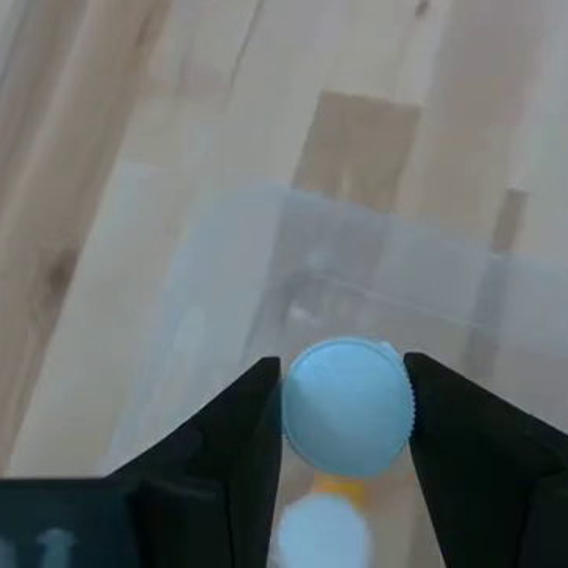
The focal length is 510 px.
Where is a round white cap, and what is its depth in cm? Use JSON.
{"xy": [346, 387], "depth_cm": 9.4}
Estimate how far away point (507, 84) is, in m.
0.227
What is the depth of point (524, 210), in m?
0.218
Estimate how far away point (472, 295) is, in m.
0.216
